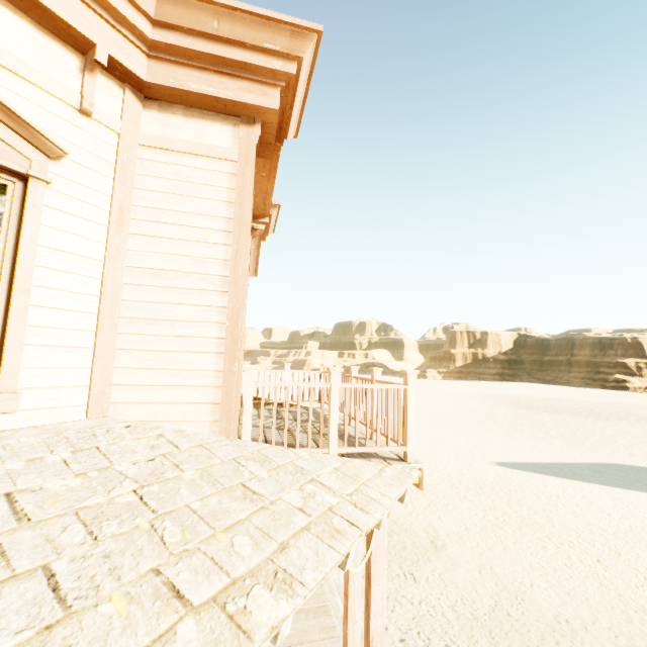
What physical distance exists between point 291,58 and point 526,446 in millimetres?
22213

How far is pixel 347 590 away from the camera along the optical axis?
4070 millimetres

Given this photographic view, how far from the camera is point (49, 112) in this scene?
2678 millimetres

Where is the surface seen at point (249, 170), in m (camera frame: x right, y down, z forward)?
(-0.81, -1.66, 3.52)

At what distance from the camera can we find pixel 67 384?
8.96 ft

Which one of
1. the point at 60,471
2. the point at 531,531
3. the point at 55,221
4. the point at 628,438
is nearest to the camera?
the point at 60,471

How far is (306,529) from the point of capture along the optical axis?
7.16ft

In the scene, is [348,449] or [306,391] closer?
[348,449]

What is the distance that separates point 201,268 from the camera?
3318mm

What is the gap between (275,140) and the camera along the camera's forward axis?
14.2 feet

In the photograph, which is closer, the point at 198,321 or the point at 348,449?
the point at 198,321

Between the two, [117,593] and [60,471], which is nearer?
[117,593]

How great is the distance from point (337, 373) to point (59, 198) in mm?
3000

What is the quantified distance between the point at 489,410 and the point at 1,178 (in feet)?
126

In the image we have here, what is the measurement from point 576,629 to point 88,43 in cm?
1061

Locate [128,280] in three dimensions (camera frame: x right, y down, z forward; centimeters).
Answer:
(-189, -42, 314)

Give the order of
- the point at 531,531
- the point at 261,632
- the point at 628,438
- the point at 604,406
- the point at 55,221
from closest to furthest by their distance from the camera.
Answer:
the point at 261,632
the point at 55,221
the point at 531,531
the point at 628,438
the point at 604,406

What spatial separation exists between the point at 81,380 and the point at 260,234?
358cm

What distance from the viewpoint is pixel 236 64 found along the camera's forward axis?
3303 mm

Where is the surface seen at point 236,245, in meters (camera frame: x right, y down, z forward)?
(-0.92, -0.82, 3.40)

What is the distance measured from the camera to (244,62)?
3.28 m

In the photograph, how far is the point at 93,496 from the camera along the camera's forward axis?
77.6 inches

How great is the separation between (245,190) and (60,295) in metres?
1.97
